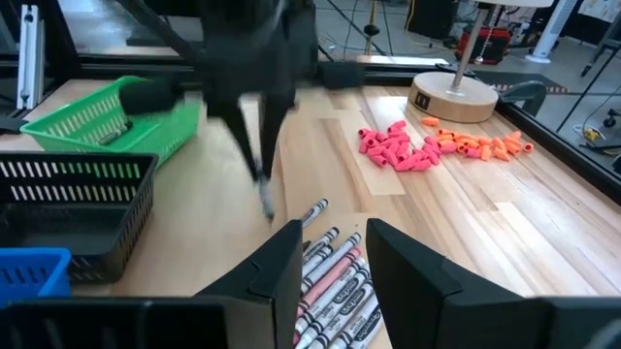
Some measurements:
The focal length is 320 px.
1. Work out how far the point at [415, 251] is from the camera's viewpoint. I need it in m. Answer in a sentence.
Seen from the camera, the point at [415, 251] lies at a depth of 0.079 meters.
2. Report the depth value at the point at [180, 60]. I need it in m. Answer in a sentence.
Relative to the camera, the point at [180, 60] sits at a depth of 0.562 meters.
3. Find the distance between the point at [89, 242] and the camera. I need it in m. Answer in a sentence.
The camera depth at the point at [89, 242] is 0.262 meters.
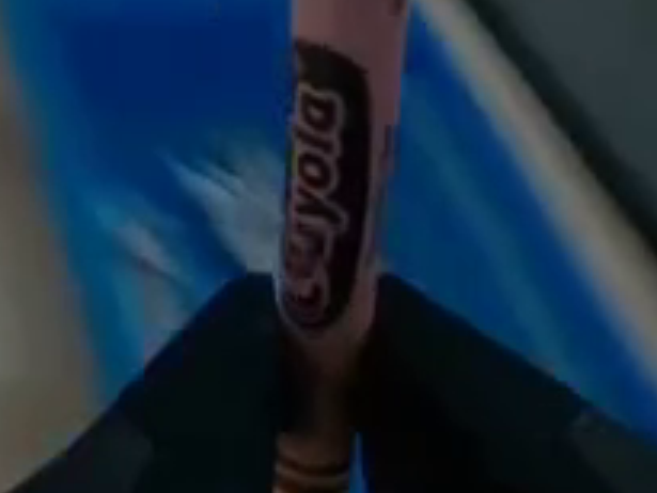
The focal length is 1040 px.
4. Work out how far the point at [450, 132] is from the camera's viewpoint. I need it in m. Answer in a sentence.
Seen from the camera, the point at [450, 132] lies at a depth of 0.281 meters.
5. Report the depth value at the point at [267, 417]. I need it in m. Answer in a sentence.
Relative to the camera, the point at [267, 417] sits at a depth of 0.078 meters.
6. Find the distance between the point at [72, 43] and the camera. I need it in m. Answer in a sentence.
The camera depth at the point at [72, 43] is 0.257 meters.
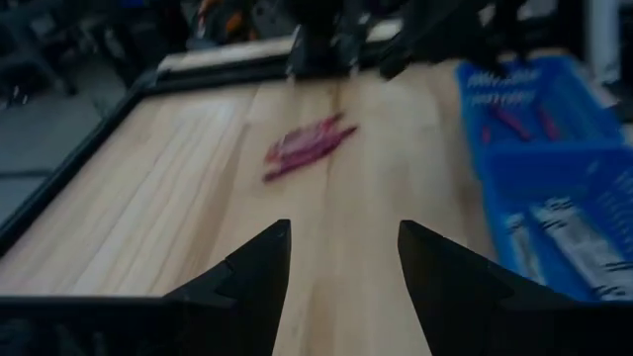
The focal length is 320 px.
7. Work out how far the point at [589, 75] is from the camera's viewpoint. I need it in m. Answer in a sentence.
Seen from the camera, the point at [589, 75] lies at a depth of 0.410 meters.
8. Report the depth value at the point at [417, 177]. I need it in m. Answer in a sentence.
Relative to the camera, the point at [417, 177] sits at a depth of 0.344 meters.
9. Find the distance between the point at [143, 99] and the camera. I need it in m. Answer in a sentence.
The camera depth at the point at [143, 99] is 0.618 meters.
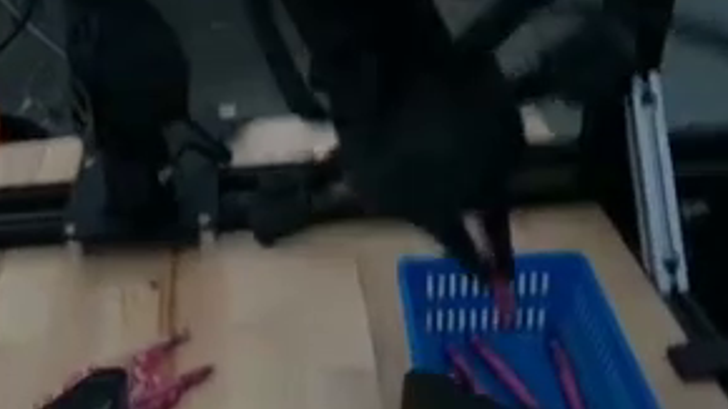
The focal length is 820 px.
10. Work out how far the point at [8, 237] is from the camera's viewpoint. I need it in m. Answer in a sentence.
Seen from the camera, the point at [8, 237] lies at a depth of 0.630 meters.
11. Report the depth value at the point at [96, 405]. I need it in m. Answer in a sentence.
Relative to the camera, the point at [96, 405] sits at a depth of 0.085 meters.
12. Find the distance between the point at [530, 309] and the camera. I need it in m. Answer in a sentence.
The camera depth at the point at [530, 309] is 0.543 meters.
